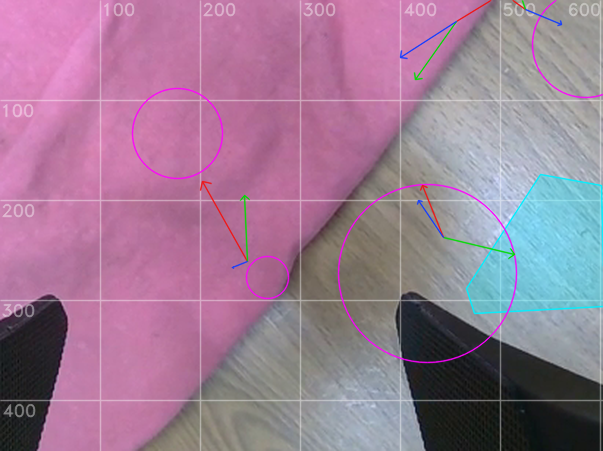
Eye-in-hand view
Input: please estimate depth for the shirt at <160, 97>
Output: ~20cm
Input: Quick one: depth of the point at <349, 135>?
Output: ~20cm
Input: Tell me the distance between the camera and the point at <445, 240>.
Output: ~20cm
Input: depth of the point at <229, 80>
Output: ~20cm
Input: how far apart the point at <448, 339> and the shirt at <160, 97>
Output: ~14cm
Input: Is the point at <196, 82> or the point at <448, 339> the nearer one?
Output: the point at <448, 339>
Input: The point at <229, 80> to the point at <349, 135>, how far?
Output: ~5cm
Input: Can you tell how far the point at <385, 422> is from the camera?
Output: ~22cm
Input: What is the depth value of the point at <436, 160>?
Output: ~20cm
